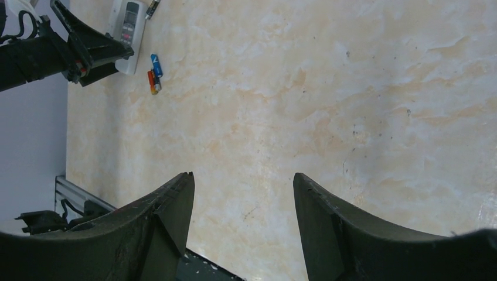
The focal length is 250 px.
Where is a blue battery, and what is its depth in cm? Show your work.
Pixel: (157, 70)
Opposite edges: (152, 53), (159, 77)
Apparent size = √((159 − 152)² + (77 − 53)²) = 25 px
Actual size ≈ 4.6 cm
Distance from the camera = focal length × actual size / apparent size = 250 × 4.6 / 25 = 46.0 cm
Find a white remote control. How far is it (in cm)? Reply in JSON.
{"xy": [128, 12], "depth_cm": 47.1}
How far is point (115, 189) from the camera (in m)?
0.55
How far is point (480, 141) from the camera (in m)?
0.21
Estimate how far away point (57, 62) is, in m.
0.39
